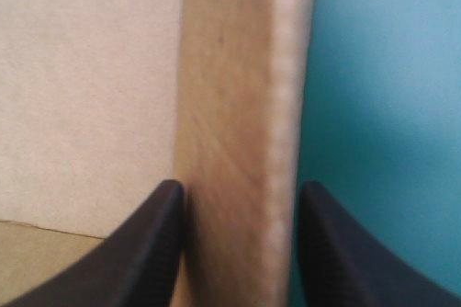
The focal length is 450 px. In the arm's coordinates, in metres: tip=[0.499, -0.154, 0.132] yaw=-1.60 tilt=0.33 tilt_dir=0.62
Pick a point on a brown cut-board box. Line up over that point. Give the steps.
Brown cut-board box: at (61, 62)
Spot straight below the gripper: (268, 163)
Gap right in the image ≈ -0.087 m
Gap up in the image ≈ 0.037 m
Image right, in the arm's axes = (cos(yaw), sin(yaw)) = (cos(-1.60), sin(-1.60)) = (-0.029, -1.000)
Image up, in the arm's axes = (-sin(yaw), cos(yaw)) = (1.000, -0.029)
Move = gap right × image right + gap up × image up = -0.087 × (-0.029, -1.000) + 0.037 × (1.000, -0.029) = (0.040, 0.086) m
Target = tip + move = (0.499, -0.154) + (0.040, 0.086) = (0.539, -0.068) m
Length of the move = √(0.040² + 0.086²) = 0.095 m
Lined up already (within 0.02 m)? 0.095 ≥ 0.02, so no
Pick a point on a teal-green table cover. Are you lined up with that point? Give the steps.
Teal-green table cover: at (421, 80)
Spot straight below the gripper: (268, 163)
Gap right in the image ≈ 0.054 m
Gap up in the image ≈ 0.035 m
Image right, in the arm's axes = (cos(yaw), sin(yaw)) = (cos(-1.60), sin(-1.60)) = (-0.029, -1.000)
Image up, in the arm's axes = (-sin(yaw), cos(yaw)) = (1.000, -0.029)
Move = gap right × image right + gap up × image up = 0.054 × (-0.029, -1.000) + 0.035 × (1.000, -0.029) = (0.033, -0.055) m
Target = tip + move = (0.499, -0.154) + (0.033, -0.055) = (0.532, -0.209) m
Length of the move = √(0.033² + (-0.055)²) = 0.064 m
Lined up (within 0.02 m)? 0.064 ≥ 0.02, so no
